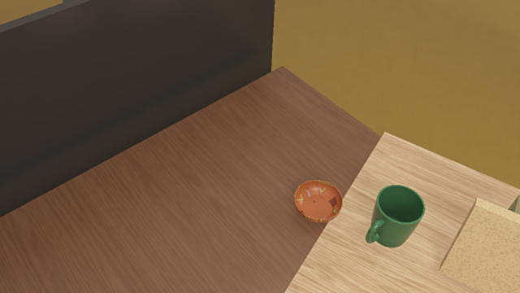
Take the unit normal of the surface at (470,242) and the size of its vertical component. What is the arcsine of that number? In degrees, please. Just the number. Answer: 19
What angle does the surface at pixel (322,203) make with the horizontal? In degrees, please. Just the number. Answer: 0
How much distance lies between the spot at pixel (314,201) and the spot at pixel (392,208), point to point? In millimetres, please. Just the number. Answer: 137
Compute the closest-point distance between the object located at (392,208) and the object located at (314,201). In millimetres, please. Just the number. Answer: 53
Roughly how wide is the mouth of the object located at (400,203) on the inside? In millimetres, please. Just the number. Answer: 72
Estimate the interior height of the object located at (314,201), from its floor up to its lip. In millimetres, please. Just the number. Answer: 23
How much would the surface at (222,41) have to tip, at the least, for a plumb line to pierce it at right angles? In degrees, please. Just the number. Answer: 90
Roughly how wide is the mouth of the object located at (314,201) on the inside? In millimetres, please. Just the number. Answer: 84
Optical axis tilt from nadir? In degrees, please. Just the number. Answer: 42
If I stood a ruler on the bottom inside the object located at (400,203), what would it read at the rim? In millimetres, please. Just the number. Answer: 82
